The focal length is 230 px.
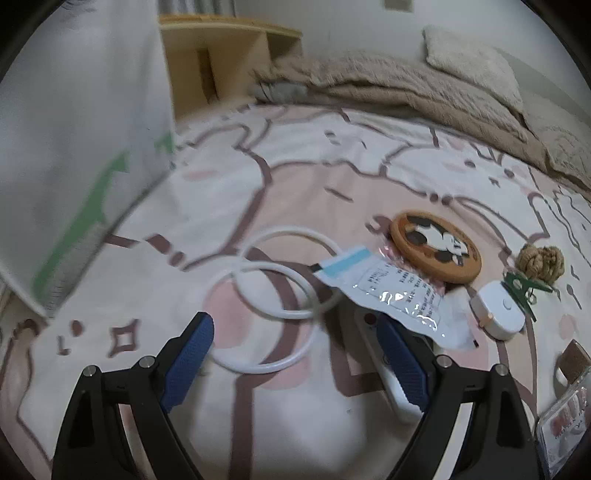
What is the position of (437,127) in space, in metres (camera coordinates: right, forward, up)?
(0.369, 0.427, 0.322)

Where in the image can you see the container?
(74, 155)

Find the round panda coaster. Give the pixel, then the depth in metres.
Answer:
[436,247], 0.157 metres

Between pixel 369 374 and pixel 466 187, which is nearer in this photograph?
pixel 369 374

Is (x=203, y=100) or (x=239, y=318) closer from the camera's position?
(x=239, y=318)

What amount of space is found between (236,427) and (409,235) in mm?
178

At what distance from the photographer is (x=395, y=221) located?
179 mm

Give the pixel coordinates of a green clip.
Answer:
[521, 292]

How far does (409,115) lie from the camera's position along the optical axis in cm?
44.3

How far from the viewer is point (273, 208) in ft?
0.66

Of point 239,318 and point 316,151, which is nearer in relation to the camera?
point 239,318

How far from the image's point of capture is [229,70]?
20.95 inches

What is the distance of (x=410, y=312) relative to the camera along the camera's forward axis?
0.10m

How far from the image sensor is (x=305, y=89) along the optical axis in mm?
478

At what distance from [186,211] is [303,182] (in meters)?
0.12

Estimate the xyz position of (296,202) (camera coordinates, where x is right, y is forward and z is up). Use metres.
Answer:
(0.002, 0.207, 0.047)

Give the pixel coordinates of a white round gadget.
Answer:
(499,310)

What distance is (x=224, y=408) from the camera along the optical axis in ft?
0.30

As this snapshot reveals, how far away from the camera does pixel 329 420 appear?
0.09 m

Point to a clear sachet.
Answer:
(392, 295)

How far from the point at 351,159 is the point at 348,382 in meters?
0.26

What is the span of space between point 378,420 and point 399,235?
133mm

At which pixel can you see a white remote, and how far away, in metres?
(392, 388), 0.097 metres
